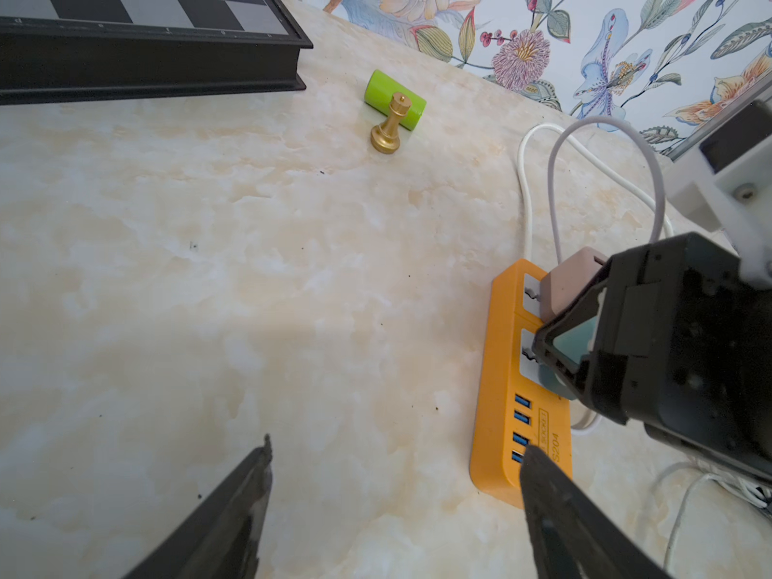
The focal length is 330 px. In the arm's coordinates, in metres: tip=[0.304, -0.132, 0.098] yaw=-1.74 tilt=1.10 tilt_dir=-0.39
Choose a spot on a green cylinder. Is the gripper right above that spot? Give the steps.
Green cylinder: at (381, 87)
Where the gripper would land: (328, 484)
Error right in the picture ≈ 0.007 m
Error up in the picture ≈ 0.304 m
Picture right, in the arm's axes = (cos(yaw), sin(yaw)) = (cos(-1.74), sin(-1.74)) = (-0.168, -0.986)
Picture up, in the arm's axes = (-sin(yaw), cos(yaw)) = (0.986, -0.168)
Move = error right × picture right + error up × picture up = 0.007 × (-0.168, -0.986) + 0.304 × (0.986, -0.168) = (0.299, -0.058) m
Target = tip + move = (0.304, -0.132) + (0.299, -0.058) = (0.603, -0.190) m
Length of the move = √(0.299² + (-0.058)²) = 0.305 m
Lined up (within 0.02 m)? 0.305 ≥ 0.02, so no
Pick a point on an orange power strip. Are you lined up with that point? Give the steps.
Orange power strip: at (523, 415)
Where the gripper would land: (328, 484)
Error right in the picture ≈ 0.106 m
Error up in the picture ≈ 0.034 m
Picture right, in the arm's axes = (cos(yaw), sin(yaw)) = (cos(-1.74), sin(-1.74)) = (-0.168, -0.986)
Picture up, in the arm's axes = (-sin(yaw), cos(yaw)) = (0.986, -0.168)
Move = error right × picture right + error up × picture up = 0.106 × (-0.168, -0.986) + 0.034 × (0.986, -0.168) = (0.016, -0.110) m
Target = tip + move = (0.304, -0.132) + (0.016, -0.110) = (0.320, -0.242) m
Length of the move = √(0.016² + (-0.110)²) = 0.111 m
Lined up (within 0.02 m)? 0.111 ≥ 0.02, so no
